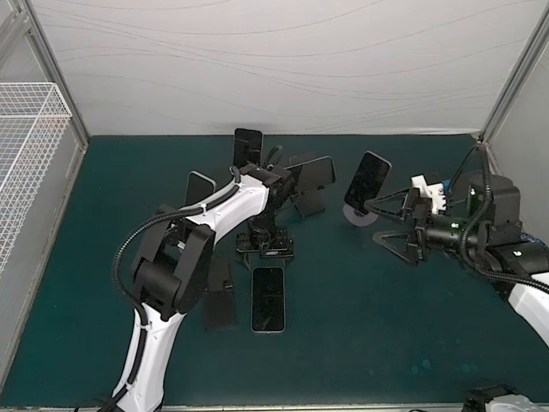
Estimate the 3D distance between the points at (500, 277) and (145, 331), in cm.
49.0
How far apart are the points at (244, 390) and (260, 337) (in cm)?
10.8
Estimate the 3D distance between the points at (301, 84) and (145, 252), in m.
0.723
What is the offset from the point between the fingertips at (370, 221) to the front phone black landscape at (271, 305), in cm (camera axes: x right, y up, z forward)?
-17.4, -19.5, 15.4
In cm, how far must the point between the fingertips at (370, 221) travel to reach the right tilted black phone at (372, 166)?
25.9
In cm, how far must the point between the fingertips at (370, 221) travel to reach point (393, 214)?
8.7
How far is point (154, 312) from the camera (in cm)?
58.5
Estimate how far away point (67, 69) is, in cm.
109.0
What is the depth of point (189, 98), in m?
1.160
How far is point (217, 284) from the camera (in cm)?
88.5
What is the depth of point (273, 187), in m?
0.748
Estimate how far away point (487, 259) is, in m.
0.580
